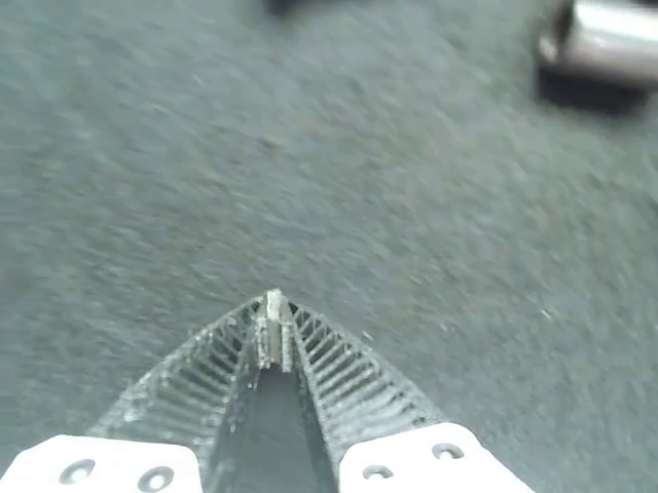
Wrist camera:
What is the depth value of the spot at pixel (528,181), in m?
0.115
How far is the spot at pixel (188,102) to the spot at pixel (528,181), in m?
0.085
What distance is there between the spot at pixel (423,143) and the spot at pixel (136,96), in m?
0.069
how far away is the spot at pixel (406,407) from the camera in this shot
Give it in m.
0.085
